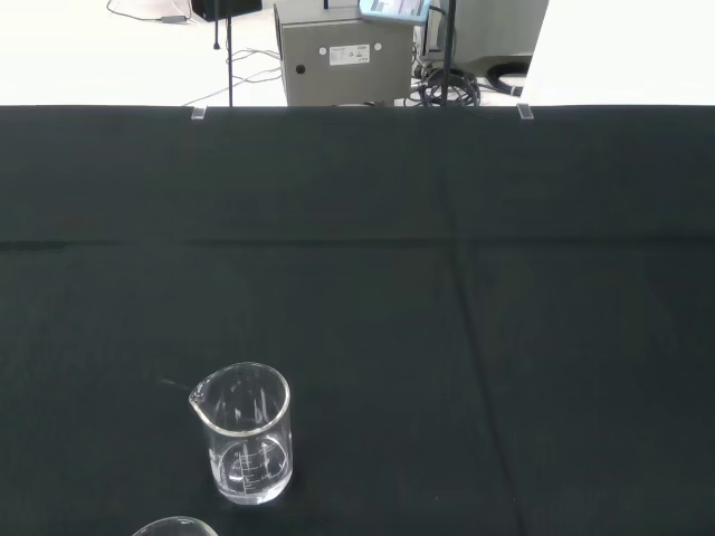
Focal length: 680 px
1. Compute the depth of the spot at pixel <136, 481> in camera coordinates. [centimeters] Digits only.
56.2
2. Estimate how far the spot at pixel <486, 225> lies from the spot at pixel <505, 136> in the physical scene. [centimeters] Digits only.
22.5
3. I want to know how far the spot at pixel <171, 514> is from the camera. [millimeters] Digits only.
541
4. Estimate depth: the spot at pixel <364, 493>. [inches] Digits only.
22.0
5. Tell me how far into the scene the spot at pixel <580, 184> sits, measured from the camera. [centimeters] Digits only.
91.2
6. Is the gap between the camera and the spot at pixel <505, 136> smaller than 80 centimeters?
no
